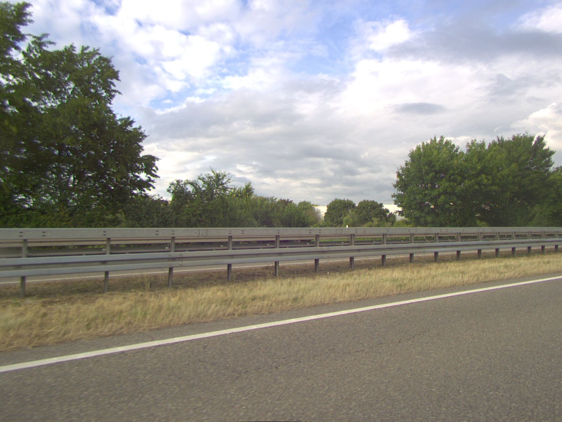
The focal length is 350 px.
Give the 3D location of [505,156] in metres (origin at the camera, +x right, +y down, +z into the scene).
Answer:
(23.51, -5.44, 36.76)

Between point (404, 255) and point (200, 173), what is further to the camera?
point (200, 173)

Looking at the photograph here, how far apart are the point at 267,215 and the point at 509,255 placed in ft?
76.4

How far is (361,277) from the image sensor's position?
7336 mm

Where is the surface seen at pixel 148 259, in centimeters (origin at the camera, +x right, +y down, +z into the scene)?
(-272, 95, 700)

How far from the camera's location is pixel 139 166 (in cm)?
1849

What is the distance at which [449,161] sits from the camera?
31216 mm

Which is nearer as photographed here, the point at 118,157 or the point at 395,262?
the point at 395,262

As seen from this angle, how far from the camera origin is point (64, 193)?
16.8 meters

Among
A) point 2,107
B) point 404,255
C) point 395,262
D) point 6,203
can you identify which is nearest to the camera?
point 395,262

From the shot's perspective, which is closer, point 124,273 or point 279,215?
point 124,273

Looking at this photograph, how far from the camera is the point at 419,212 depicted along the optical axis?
108 feet

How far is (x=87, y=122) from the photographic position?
1537 cm

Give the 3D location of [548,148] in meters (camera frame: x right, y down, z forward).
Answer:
(28.74, -6.39, 37.78)

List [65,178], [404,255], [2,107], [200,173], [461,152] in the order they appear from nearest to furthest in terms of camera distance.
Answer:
[404,255] < [2,107] < [65,178] < [200,173] < [461,152]

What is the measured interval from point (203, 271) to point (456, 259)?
27.8 ft

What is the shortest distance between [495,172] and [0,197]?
35711 mm

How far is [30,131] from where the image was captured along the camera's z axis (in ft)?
49.2

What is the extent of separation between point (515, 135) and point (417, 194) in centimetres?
1616

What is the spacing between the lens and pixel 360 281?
708 centimetres

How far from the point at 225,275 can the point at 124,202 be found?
13.8 meters

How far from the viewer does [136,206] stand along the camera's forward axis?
18677 mm

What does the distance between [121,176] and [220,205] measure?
19.9 feet
